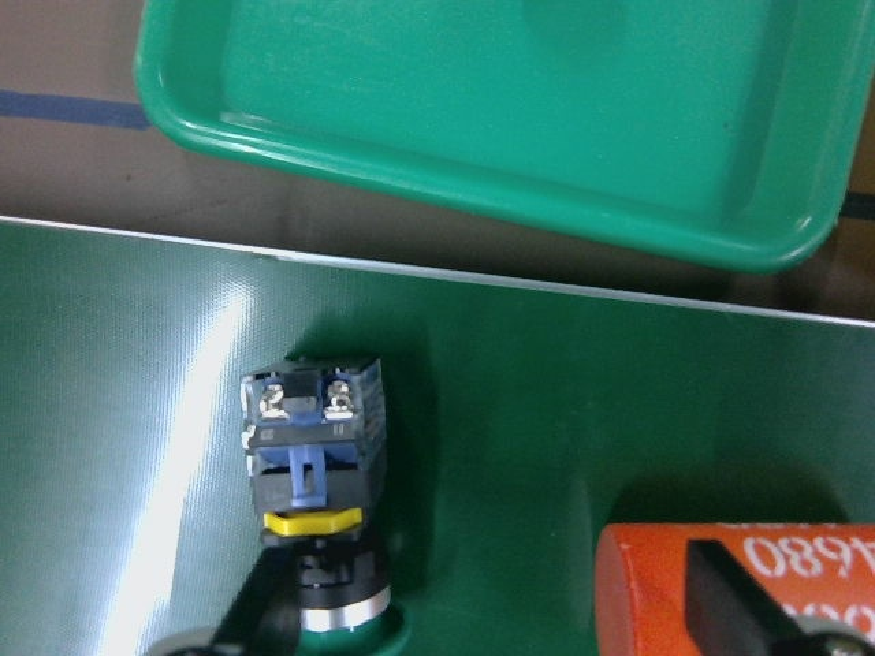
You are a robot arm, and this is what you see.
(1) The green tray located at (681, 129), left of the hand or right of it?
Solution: right
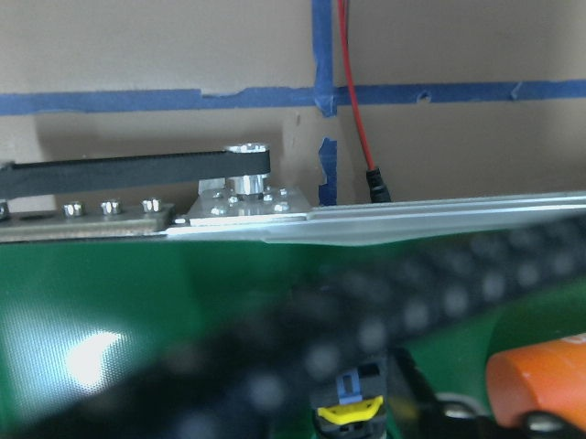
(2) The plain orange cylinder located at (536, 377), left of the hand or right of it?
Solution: right
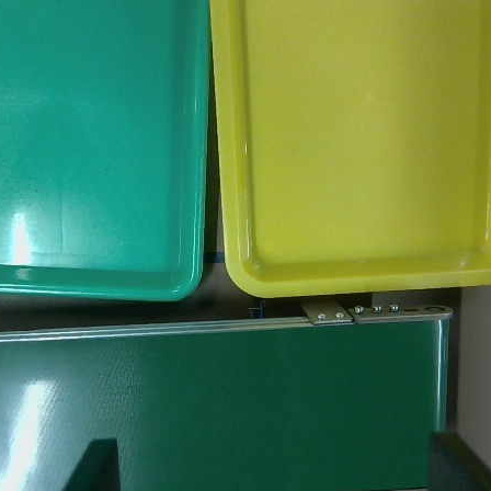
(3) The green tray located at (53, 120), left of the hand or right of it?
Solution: left
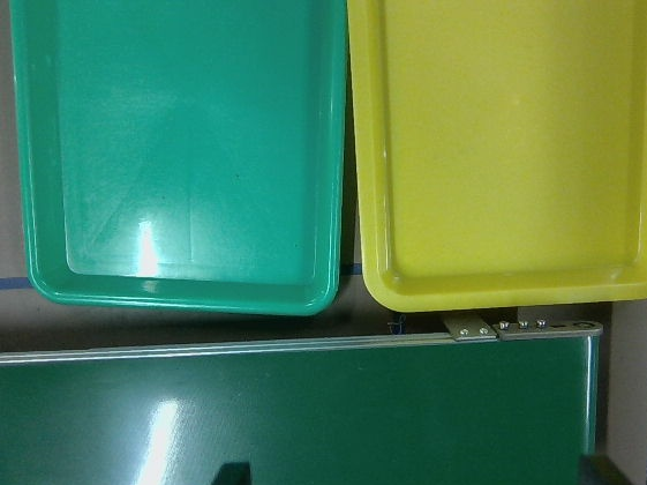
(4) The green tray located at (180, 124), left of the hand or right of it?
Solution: left
